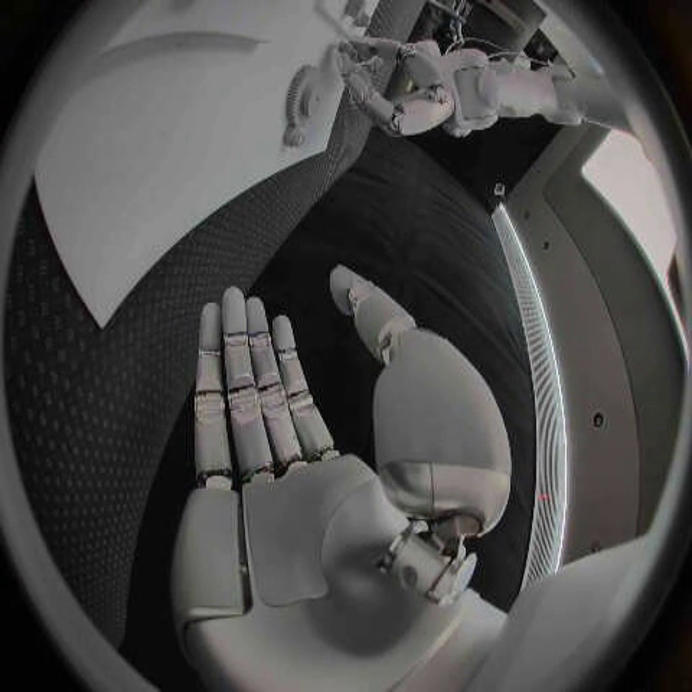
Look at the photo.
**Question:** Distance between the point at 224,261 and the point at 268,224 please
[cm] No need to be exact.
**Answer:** 10 cm.

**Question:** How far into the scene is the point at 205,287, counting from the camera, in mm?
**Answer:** 178 mm.

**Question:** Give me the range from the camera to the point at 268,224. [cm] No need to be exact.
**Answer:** 26 cm.

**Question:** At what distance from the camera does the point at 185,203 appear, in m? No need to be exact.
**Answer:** 0.10 m.

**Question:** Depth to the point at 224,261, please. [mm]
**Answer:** 194 mm.

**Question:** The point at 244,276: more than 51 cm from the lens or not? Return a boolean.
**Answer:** False

